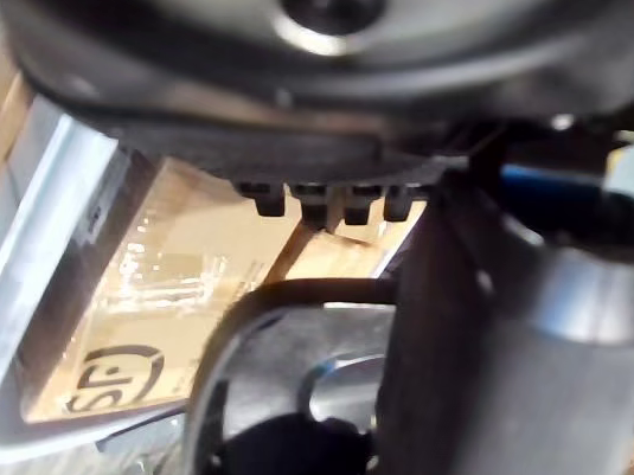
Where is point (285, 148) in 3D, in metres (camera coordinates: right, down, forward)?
(-0.005, -0.015, 0.061)

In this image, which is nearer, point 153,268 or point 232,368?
point 232,368

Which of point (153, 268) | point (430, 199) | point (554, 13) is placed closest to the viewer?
point (554, 13)

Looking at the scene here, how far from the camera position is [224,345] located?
94mm

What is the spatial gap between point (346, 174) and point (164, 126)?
1.36 inches

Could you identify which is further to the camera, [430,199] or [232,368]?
[232,368]

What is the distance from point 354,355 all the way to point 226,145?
7.2 cm

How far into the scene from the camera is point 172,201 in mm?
243

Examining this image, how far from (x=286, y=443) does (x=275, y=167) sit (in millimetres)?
86

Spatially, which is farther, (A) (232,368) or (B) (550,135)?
(A) (232,368)

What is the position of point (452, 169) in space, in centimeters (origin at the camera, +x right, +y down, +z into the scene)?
(2.3, -1.2, 6.0)

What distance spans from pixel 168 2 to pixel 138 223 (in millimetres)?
219

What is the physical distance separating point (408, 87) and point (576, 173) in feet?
0.09

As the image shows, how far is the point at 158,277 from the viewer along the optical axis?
277 mm

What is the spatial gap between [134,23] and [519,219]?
0.06m

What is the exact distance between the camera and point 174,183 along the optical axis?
23.6 cm

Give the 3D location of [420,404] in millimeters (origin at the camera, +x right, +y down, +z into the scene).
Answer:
(18, 28, 58)

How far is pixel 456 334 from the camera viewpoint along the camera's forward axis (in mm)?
51

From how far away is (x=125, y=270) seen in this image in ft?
0.85

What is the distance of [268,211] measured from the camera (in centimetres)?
12.9

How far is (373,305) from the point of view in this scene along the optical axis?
9.1 centimetres

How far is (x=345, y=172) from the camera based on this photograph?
0.240 feet

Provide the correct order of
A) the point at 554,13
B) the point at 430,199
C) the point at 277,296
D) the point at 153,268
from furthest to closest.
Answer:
the point at 153,268 → the point at 277,296 → the point at 430,199 → the point at 554,13
